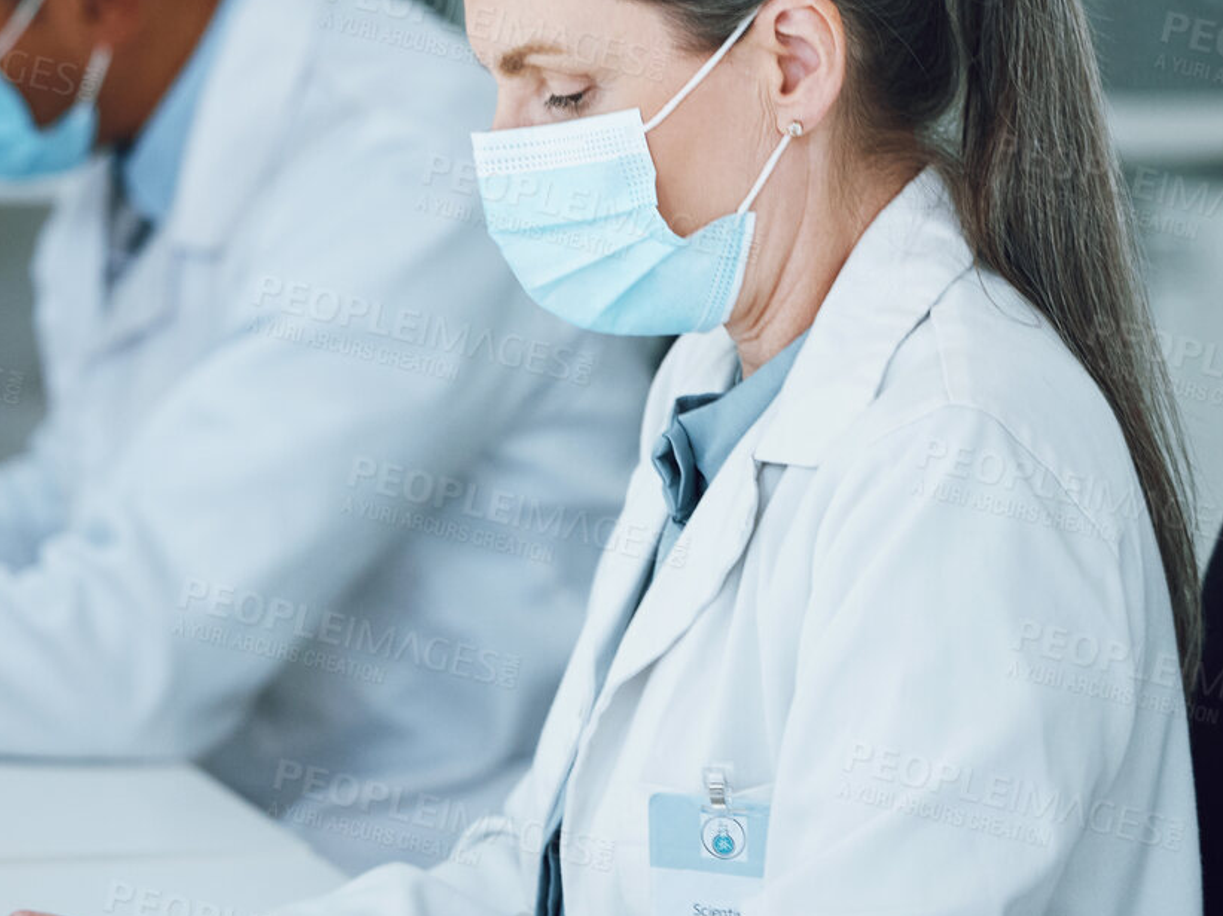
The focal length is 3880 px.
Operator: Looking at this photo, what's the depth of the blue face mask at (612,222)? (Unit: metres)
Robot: about 1.43 m
